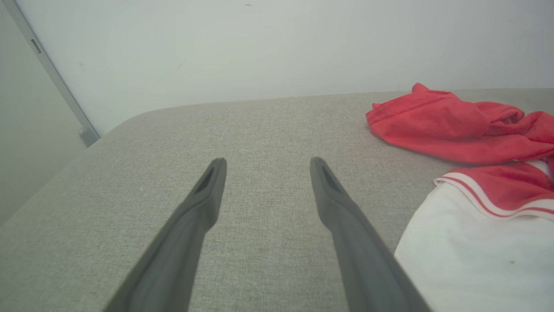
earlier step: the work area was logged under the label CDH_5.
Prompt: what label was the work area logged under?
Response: it was CDH_5

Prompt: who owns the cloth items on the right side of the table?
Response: i can't tell who owns them from a photo.

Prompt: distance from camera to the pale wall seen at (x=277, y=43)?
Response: About 524 millimetres.

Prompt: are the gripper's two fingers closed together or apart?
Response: they're apart, with nothing held between them.

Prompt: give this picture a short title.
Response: gripper over a grey surface

